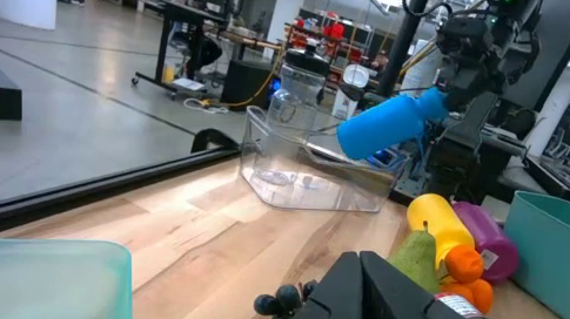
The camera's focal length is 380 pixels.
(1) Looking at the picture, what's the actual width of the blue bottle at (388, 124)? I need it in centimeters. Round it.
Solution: That'd be about 7 centimeters.
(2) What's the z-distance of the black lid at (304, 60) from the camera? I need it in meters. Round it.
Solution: Roughly 0.56 meters.
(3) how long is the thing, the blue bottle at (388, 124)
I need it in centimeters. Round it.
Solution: close to 17 centimeters
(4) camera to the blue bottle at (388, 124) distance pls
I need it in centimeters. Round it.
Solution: The blue bottle at (388, 124) sits about 59 centimeters away.
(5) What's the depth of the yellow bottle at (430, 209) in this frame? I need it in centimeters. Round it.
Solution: The depth is 55 centimeters.
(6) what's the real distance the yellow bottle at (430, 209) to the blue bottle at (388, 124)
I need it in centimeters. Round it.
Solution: That's roughly 15 centimeters.
